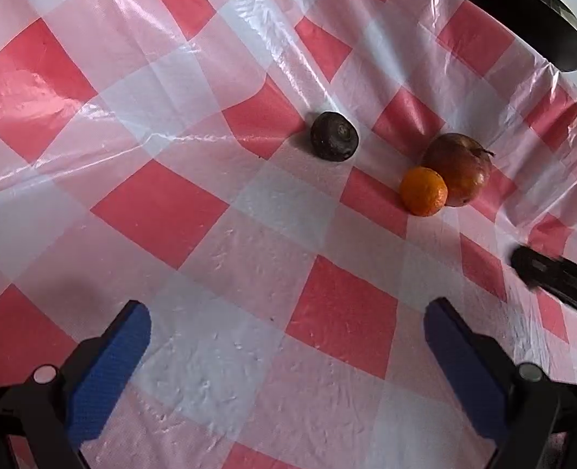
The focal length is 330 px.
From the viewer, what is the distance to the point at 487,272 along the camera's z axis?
0.25 meters

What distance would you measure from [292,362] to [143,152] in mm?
144

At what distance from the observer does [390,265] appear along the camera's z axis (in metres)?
0.21

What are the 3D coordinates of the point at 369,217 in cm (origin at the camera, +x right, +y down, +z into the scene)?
(5.7, -1.1, 23.1)

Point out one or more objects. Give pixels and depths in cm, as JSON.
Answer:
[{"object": "black frying pan", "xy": [522, 4], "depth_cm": 31.0}]

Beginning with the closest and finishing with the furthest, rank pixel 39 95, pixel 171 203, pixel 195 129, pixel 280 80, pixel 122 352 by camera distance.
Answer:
pixel 122 352, pixel 39 95, pixel 171 203, pixel 195 129, pixel 280 80

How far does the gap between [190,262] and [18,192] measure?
0.328ft

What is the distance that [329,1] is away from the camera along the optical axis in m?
0.25

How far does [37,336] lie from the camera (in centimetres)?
10.1

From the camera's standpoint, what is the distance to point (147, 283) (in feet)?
0.45

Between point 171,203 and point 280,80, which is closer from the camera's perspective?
point 171,203

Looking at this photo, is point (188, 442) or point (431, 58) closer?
point (188, 442)

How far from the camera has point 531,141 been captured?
0.824ft

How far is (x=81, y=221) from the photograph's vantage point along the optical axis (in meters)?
0.14

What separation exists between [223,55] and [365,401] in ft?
0.67

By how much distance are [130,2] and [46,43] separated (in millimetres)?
45

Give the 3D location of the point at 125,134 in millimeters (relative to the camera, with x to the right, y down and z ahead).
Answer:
(-94, -56, 170)

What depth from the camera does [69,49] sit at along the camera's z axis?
114 mm
